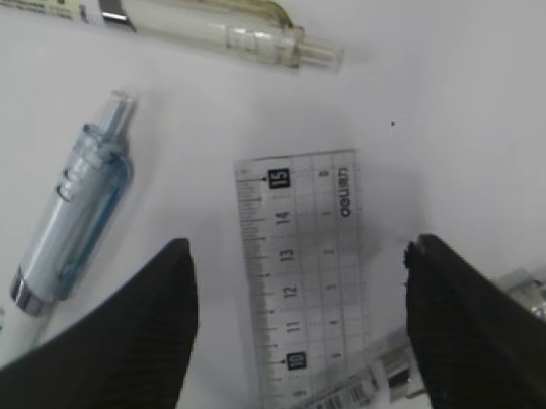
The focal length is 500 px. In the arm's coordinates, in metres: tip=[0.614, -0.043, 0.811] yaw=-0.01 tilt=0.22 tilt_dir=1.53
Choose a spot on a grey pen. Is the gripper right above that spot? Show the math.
Grey pen: pixel (530, 291)
Where the gripper would land: (298, 240)
Offset right in the image ≈ 0.064 m
Offset up in the image ≈ -0.017 m
Image right, in the arm's axes = (cos(yaw), sin(yaw)) = (cos(-0.01), sin(-0.01)) = (1.000, -0.010)
Image up, in the arm's axes = (-sin(yaw), cos(yaw)) = (0.010, 1.000)
Move = offset right * image right + offset up * image up = 0.064 * (1.000, -0.010) + (-0.017) * (0.010, 1.000) = (0.064, -0.018) m
Goal = tip + move = (0.614, -0.043) + (0.064, -0.018) = (0.678, -0.061) m
Length of the move = sqrt(0.064^2 + (-0.018)^2) = 0.066 m
Lined up (within 0.02 m)? 0.066 >= 0.02, so no
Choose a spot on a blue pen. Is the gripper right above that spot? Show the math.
Blue pen: pixel (74, 217)
Where the gripper would land: (298, 240)
Offset right in the image ≈ -0.058 m
Offset up in the image ≈ 0.004 m
Image right, in the arm's axes = (cos(yaw), sin(yaw)) = (cos(-0.01), sin(-0.01)) = (1.000, -0.010)
Image up, in the arm's axes = (-sin(yaw), cos(yaw)) = (0.010, 1.000)
Move = offset right * image right + offset up * image up = -0.058 * (1.000, -0.010) + 0.004 * (0.010, 1.000) = (-0.058, 0.005) m
Goal = tip + move = (0.614, -0.043) + (-0.058, 0.005) = (0.556, -0.038) m
Length of the move = sqrt((-0.058)^2 + 0.005^2) = 0.058 m
Lined up (within 0.02 m)? 0.058 >= 0.02, so no
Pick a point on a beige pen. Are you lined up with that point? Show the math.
Beige pen: pixel (212, 19)
Where the gripper would land: (298, 240)
Offset right in the image ≈ -0.021 m
Offset up in the image ≈ 0.055 m
Image right, in the arm's axes = (cos(yaw), sin(yaw)) = (cos(-0.01), sin(-0.01)) = (1.000, -0.010)
Image up, in the arm's axes = (-sin(yaw), cos(yaw)) = (0.010, 1.000)
Move = offset right * image right + offset up * image up = -0.021 * (1.000, -0.010) + 0.055 * (0.010, 1.000) = (-0.020, 0.055) m
Goal = tip + move = (0.614, -0.043) + (-0.020, 0.055) = (0.594, 0.012) m
Length of the move = sqrt((-0.020)^2 + 0.055^2) = 0.059 m
Lined up (within 0.02 m)? 0.059 >= 0.02, so no
